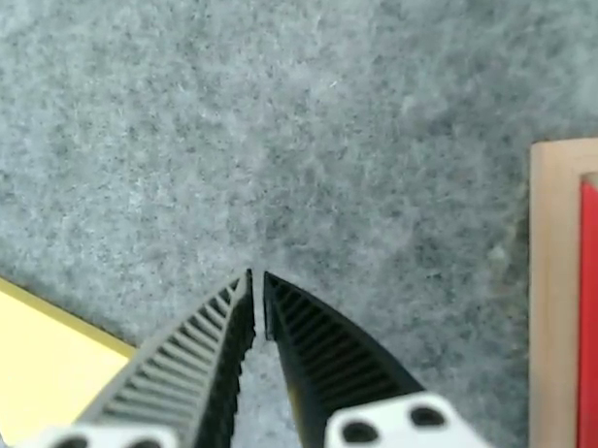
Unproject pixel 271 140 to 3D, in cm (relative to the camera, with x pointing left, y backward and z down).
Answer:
(0.9, -14.5, -2.8)

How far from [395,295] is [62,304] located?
12.0 centimetres

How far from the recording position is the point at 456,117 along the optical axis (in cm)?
13.7

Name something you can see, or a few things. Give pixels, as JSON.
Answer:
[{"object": "wooden tray", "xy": [552, 284]}]

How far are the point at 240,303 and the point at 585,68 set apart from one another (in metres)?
0.120

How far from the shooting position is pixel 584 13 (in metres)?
0.127

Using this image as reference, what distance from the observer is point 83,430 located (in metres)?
0.072

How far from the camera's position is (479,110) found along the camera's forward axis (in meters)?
0.135

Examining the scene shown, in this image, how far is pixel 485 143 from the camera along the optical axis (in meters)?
0.137

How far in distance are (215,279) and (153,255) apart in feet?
0.079

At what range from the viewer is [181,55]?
14.5 centimetres

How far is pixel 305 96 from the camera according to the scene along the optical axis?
14.2cm

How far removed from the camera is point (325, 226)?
14.7 centimetres

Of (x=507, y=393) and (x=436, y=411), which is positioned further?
(x=507, y=393)

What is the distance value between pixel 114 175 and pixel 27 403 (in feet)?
0.298

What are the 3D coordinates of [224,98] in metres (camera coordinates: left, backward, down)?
(0.025, -0.146, -0.042)
